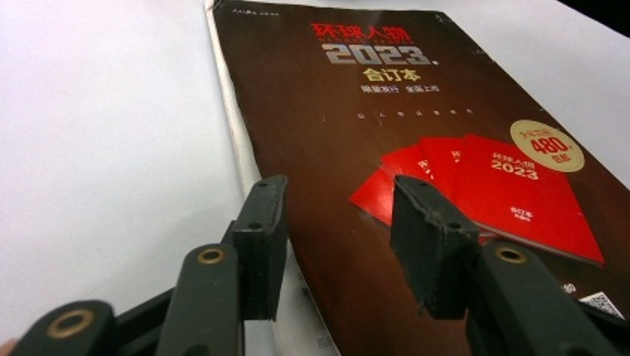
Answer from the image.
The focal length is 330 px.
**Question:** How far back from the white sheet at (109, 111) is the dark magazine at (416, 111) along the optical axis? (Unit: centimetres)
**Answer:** The front-to-back separation from the white sheet at (109, 111) back to the dark magazine at (416, 111) is 4.0 centimeters.

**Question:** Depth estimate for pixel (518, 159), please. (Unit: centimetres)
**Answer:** Pixel (518, 159) appears at a camera distance of 18.5 centimeters.

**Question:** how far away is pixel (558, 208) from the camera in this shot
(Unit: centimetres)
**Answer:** Seen from the camera, pixel (558, 208) lies at a depth of 16.5 centimeters.

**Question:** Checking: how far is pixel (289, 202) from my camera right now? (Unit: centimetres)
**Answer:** Seen from the camera, pixel (289, 202) lies at a depth of 13.7 centimeters.

